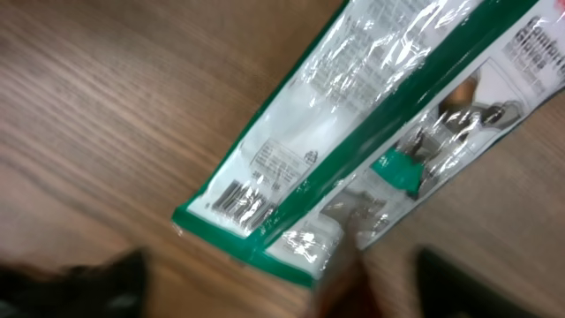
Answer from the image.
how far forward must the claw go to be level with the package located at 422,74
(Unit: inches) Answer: 3.6in
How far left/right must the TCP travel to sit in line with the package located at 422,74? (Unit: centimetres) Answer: 7.7cm right
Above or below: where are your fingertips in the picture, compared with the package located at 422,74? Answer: below
